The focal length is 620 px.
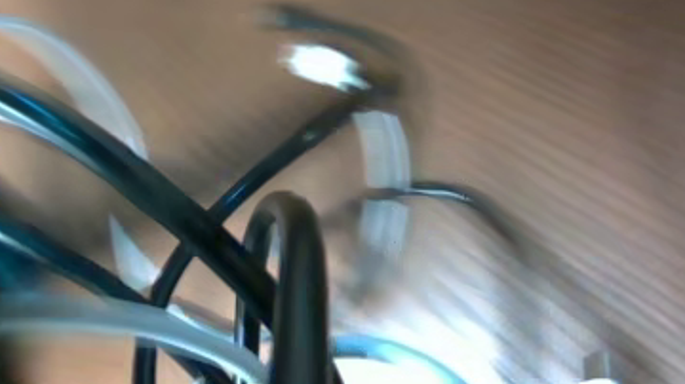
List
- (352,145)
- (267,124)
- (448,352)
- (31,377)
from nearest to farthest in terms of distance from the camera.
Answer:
(448,352)
(352,145)
(267,124)
(31,377)

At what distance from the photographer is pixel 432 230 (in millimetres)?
241

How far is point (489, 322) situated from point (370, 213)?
0.208ft

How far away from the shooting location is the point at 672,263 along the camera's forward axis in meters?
0.199

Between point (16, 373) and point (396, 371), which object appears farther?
point (16, 373)

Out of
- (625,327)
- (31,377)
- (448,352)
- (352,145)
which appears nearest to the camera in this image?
(625,327)

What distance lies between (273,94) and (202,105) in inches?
1.88

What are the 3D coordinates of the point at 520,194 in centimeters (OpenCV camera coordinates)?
(6.0, 0.1, 22.6)

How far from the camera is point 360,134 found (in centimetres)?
26.5

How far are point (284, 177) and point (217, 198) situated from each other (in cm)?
4.3

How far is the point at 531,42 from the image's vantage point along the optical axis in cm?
23.2

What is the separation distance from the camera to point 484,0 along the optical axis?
0.244 meters

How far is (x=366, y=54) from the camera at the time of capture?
0.269 m

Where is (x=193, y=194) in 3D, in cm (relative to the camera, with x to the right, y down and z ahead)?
(-7.9, 0.1, 31.7)

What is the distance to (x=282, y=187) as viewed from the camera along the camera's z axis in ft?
0.932

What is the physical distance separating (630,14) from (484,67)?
47 mm

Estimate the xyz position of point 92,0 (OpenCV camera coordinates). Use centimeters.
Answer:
(-16.5, -12.7, 39.3)

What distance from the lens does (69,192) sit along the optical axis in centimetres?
38.1

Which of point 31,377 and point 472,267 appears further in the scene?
point 31,377

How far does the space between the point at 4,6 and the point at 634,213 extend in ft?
1.537

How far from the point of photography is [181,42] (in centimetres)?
33.8

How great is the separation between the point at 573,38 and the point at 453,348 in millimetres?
114

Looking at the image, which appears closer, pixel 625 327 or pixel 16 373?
pixel 625 327
